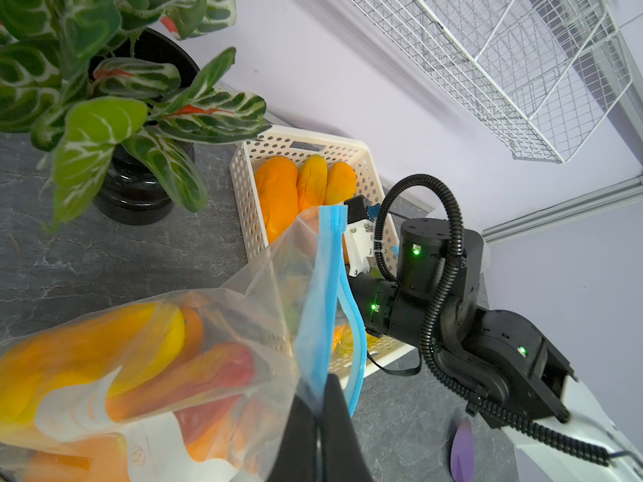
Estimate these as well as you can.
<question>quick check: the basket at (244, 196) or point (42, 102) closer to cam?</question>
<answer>point (42, 102)</answer>
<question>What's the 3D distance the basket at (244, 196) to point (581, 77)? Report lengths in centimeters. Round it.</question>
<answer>about 55 centimeters</answer>
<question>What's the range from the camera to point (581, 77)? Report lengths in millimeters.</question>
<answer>about 440 millimeters</answer>
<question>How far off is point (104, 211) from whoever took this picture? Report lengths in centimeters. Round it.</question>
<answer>about 30 centimeters</answer>
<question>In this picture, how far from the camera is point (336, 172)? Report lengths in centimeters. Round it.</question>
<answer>about 46 centimeters</answer>
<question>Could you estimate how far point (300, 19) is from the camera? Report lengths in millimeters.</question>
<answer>about 391 millimeters</answer>
